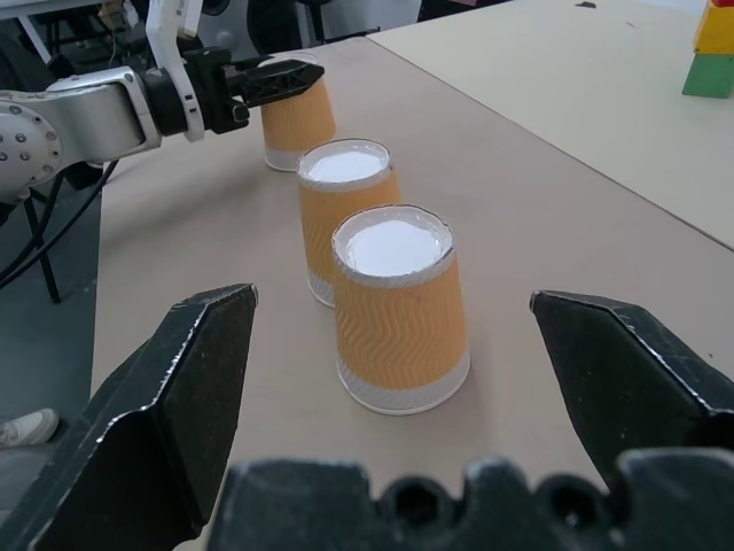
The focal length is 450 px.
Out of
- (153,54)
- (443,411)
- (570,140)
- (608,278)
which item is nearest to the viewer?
(443,411)

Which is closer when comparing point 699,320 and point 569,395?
point 569,395

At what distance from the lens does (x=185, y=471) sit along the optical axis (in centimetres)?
6.3

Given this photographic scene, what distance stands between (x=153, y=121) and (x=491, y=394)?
300mm

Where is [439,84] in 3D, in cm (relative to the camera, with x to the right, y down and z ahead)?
(9.3, -22.7, 54.4)

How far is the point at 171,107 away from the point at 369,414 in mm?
266

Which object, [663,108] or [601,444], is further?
[663,108]

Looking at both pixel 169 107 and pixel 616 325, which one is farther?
pixel 169 107

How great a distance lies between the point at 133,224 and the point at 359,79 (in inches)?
13.64

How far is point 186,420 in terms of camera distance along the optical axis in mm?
64

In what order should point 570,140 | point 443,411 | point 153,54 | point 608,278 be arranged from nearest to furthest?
1. point 443,411
2. point 608,278
3. point 153,54
4. point 570,140

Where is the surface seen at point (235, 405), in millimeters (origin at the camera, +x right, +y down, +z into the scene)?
(-24, 25, 86)

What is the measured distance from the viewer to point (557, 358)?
9.4cm

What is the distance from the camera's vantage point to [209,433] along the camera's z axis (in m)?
0.071

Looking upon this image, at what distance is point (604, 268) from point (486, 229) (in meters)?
0.080

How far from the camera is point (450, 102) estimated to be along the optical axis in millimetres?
499

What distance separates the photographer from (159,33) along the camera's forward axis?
31.5 cm

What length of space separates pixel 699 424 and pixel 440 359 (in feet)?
0.487

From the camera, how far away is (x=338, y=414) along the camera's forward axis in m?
0.228

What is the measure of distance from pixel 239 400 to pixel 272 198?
1.039 ft

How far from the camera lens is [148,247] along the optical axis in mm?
354

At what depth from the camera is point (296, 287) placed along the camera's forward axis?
30.0 cm

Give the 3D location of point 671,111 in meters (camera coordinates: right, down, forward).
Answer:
(0.292, -0.152, 0.425)
